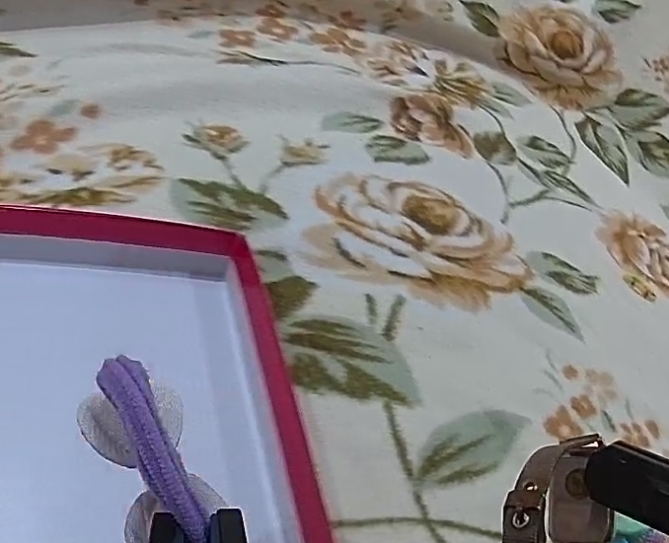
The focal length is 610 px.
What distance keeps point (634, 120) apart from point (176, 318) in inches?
25.42

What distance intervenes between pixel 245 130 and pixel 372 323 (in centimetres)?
16.2

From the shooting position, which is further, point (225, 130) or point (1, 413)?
point (225, 130)

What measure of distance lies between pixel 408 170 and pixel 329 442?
9.23 inches

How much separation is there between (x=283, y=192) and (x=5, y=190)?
157 mm

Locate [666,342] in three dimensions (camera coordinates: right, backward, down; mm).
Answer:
(259, -417, 42)

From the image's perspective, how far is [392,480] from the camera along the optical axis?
0.805ft

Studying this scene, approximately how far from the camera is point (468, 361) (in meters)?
0.31

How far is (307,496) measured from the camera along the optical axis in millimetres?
203

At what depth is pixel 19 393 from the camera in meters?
0.20

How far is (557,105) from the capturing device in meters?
0.66

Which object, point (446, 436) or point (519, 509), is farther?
point (446, 436)

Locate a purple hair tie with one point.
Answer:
(152, 431)

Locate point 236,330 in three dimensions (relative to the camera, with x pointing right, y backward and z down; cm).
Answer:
(-4.4, -27.2, 2.7)

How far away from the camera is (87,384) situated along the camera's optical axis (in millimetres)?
219

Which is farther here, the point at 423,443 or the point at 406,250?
the point at 406,250

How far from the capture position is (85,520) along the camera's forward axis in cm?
17.9

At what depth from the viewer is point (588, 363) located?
0.35m
